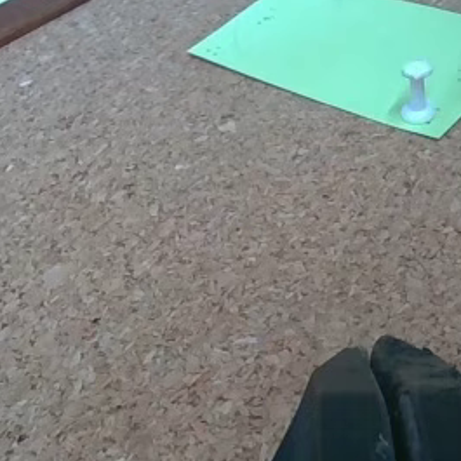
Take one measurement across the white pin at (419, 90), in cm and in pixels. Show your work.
Physical size ~ 1.4 cm
Edges: (419, 61), (419, 124)
Apparent size = 124 - 61 = 63 px
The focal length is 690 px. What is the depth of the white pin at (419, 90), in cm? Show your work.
Depth = focal length * physical size / apparent size = 690 * 1.4 / 63 = 15.3 cm
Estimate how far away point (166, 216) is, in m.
0.14
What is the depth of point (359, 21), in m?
0.18
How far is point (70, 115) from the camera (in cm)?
16.0
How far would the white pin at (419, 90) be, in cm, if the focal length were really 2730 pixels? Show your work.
Depth = focal length * physical size / apparent size = 2730 * 1.4 / 63 = 60.7 cm
